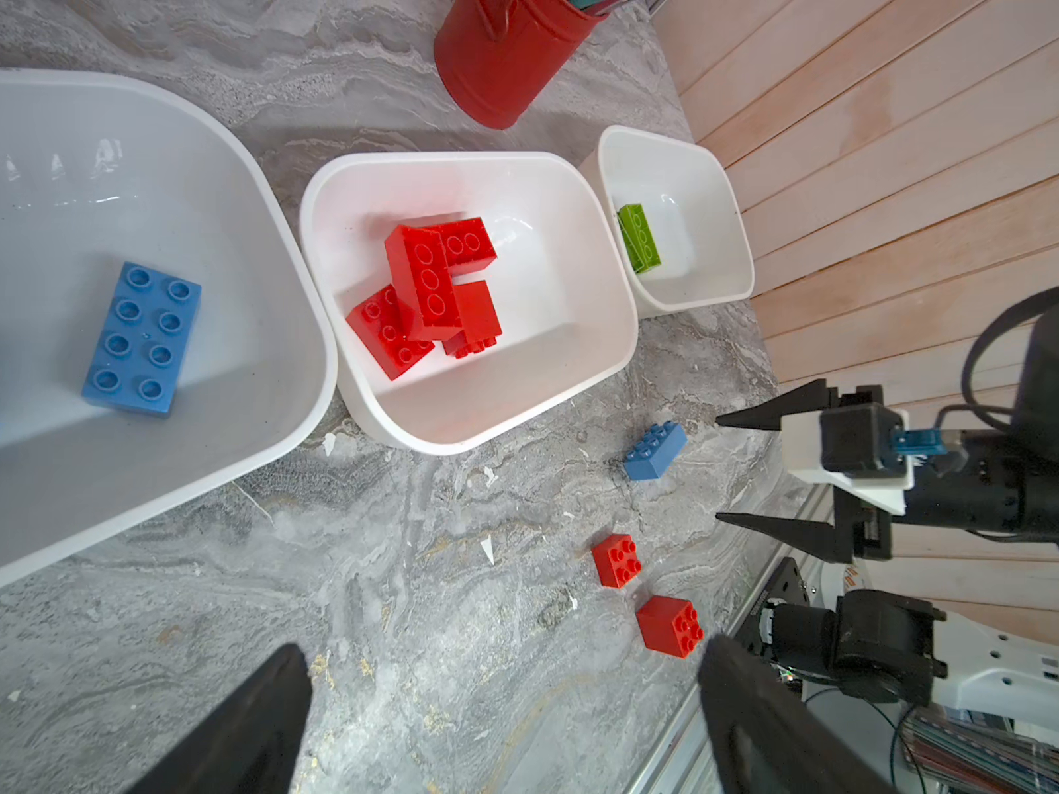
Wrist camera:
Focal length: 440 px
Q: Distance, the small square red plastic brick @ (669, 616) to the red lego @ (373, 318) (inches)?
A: 12.7 in.
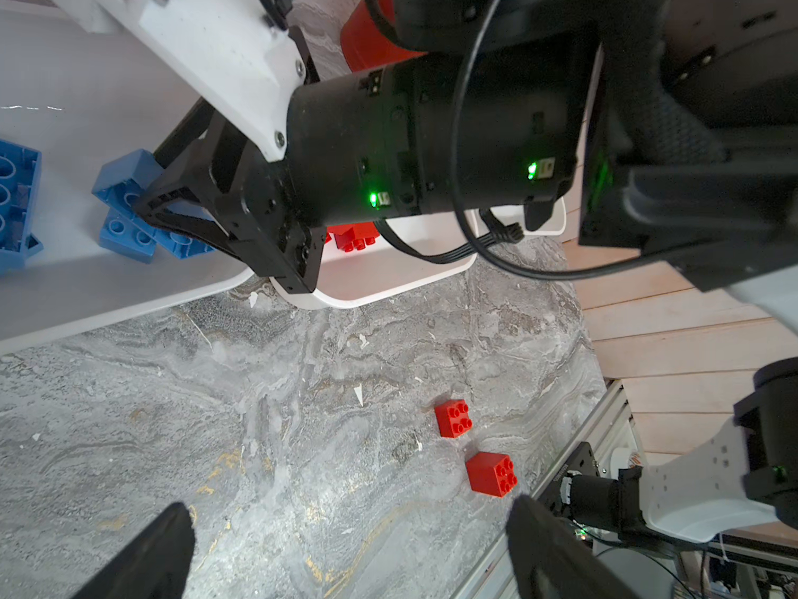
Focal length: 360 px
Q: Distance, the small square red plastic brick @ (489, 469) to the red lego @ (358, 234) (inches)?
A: 10.7 in.
